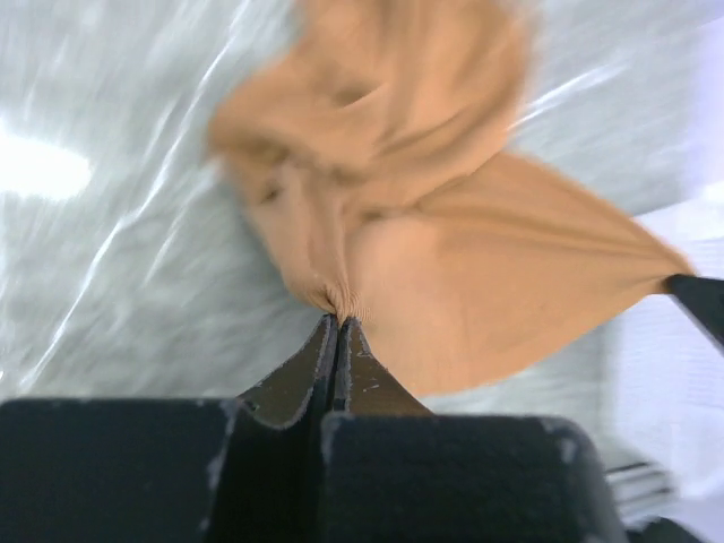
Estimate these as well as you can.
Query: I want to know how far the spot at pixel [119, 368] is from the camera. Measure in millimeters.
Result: ~269 millimeters
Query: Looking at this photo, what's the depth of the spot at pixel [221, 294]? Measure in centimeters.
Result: ~30.0 centimeters
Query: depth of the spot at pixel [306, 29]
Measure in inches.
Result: ~12.8 inches
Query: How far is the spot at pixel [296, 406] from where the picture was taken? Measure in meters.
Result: ~0.076 meters
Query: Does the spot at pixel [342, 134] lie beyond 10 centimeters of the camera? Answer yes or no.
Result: yes
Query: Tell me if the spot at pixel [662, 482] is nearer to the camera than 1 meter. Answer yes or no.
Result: yes
